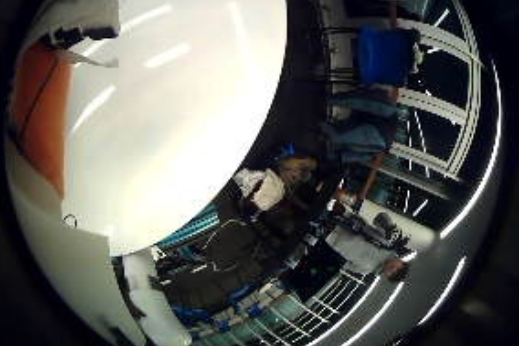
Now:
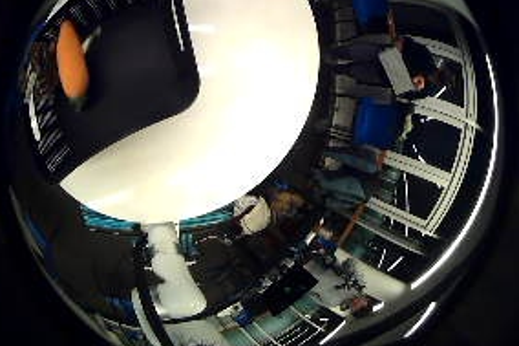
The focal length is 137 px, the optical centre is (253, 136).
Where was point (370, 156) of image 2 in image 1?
[383, 96]
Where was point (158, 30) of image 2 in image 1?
out of view
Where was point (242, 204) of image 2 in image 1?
[249, 181]
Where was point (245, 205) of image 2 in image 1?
[253, 182]
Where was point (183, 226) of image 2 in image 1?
[163, 244]
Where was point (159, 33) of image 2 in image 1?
out of view
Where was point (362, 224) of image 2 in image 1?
[382, 169]
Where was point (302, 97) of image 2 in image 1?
[264, 21]
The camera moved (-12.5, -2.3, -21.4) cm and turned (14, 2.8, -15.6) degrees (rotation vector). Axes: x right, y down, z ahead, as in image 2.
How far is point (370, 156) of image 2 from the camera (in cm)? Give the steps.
Same point in image 1: (383, 96)
Lens distortion: too large to triangulate
Depth by eye ~ 117.0 cm
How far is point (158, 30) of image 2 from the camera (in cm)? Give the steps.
Same point in image 1: out of view, so can't triangulate
Depth by eye ~ 20.7 cm
